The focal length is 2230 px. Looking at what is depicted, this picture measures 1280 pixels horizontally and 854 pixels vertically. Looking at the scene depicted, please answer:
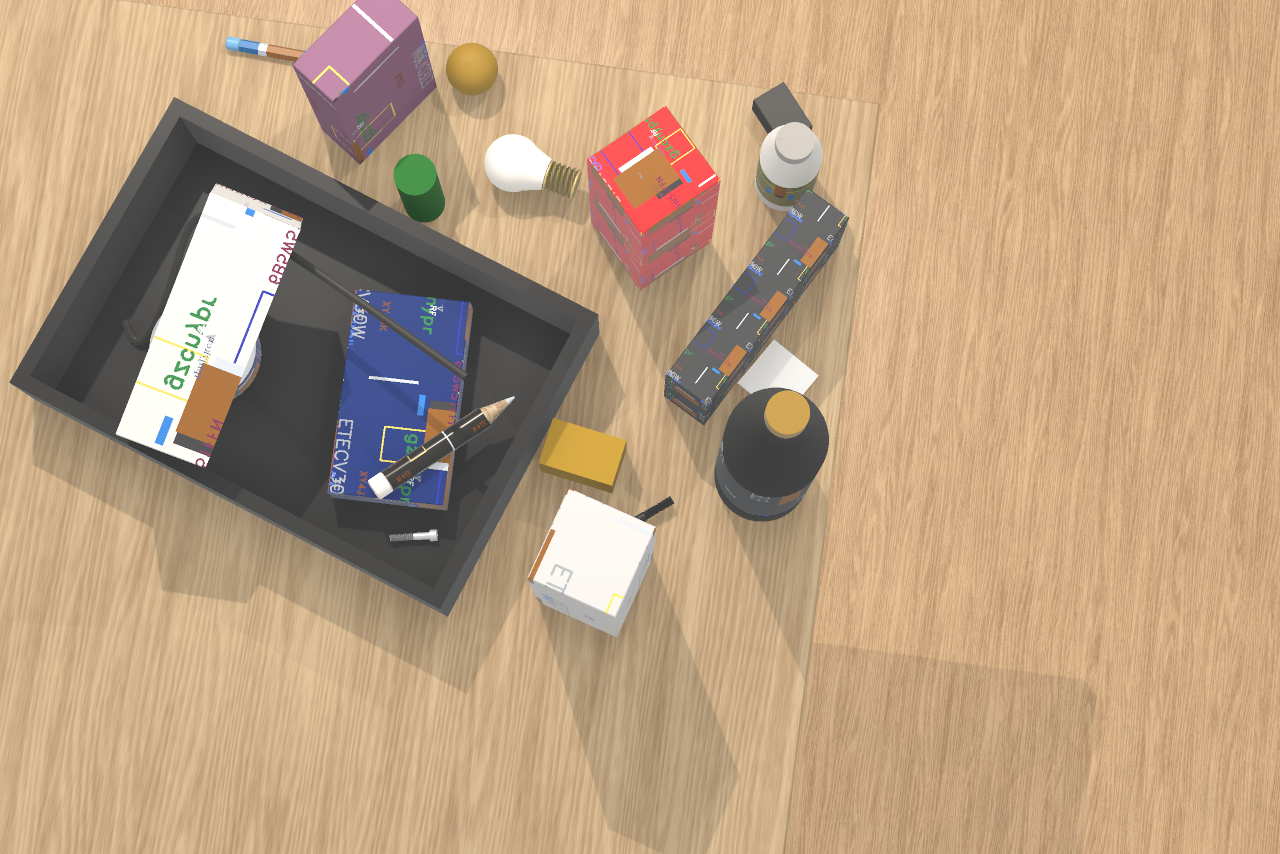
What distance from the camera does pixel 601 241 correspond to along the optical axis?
1.827 metres

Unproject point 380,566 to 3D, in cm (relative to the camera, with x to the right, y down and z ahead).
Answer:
(-19.9, 10.7, 170.8)

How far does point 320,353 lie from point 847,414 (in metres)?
0.997

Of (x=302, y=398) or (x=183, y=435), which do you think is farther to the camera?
(x=302, y=398)

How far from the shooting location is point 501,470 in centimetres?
172.0

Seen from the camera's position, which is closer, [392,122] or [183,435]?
[183,435]

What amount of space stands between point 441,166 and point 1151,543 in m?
1.169

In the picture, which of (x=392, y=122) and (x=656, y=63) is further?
(x=656, y=63)

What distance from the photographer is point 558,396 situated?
175.7cm

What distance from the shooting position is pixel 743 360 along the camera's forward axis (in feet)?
5.669

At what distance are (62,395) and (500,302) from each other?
0.354 metres

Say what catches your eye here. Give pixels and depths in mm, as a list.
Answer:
- bolt (416, 536): 1776 mm
- bottle (770, 453): 1566 mm

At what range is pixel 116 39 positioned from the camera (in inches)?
72.93

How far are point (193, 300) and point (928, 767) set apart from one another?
1.260 meters

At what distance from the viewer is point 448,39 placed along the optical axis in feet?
8.980

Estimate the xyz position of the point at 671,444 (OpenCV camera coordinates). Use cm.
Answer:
(2.5, 1.4, 180.0)

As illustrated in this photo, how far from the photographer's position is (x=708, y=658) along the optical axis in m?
1.772

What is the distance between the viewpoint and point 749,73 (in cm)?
273.2
